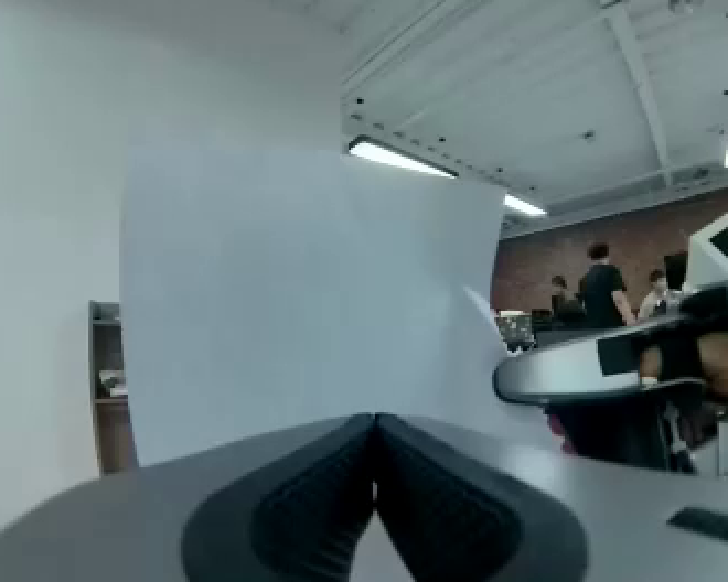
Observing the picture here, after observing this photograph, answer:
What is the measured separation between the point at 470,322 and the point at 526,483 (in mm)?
138

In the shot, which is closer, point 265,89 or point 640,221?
point 265,89

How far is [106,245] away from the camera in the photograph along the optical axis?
914 mm

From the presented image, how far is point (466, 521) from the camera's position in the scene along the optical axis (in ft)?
0.228

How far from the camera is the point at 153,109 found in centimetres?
100.7

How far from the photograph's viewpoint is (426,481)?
8.3 cm

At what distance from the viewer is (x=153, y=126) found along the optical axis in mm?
1009

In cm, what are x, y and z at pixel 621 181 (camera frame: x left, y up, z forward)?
(-354.1, 143.2, 370.7)

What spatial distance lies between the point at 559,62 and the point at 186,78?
2393 millimetres

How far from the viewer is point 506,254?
5.367m

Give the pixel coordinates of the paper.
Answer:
(290, 309)

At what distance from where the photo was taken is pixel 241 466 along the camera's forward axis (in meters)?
0.076

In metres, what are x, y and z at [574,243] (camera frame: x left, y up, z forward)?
(-3.350, 0.699, 4.703)

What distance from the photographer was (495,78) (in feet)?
6.804

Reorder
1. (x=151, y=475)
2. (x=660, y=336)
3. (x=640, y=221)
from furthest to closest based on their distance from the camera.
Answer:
1. (x=640, y=221)
2. (x=660, y=336)
3. (x=151, y=475)

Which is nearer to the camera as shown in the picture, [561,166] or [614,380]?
[614,380]

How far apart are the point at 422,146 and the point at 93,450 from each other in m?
3.359

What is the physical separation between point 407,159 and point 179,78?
5.785 ft
